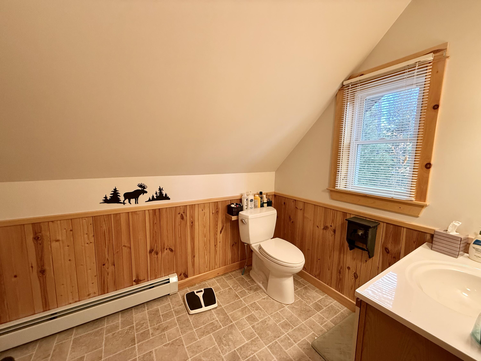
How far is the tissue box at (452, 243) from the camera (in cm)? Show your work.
Edge pixels: (432, 239), (467, 247)
Actual size ≈ 21.6 cm
Size in the image = √((467 - 432)² + (247 - 239)²) = 36 px
Focal length ≈ 190 px
Depth = focal length × actual size / size in the image = 190 × 21.6 / 36 = 114.0 cm
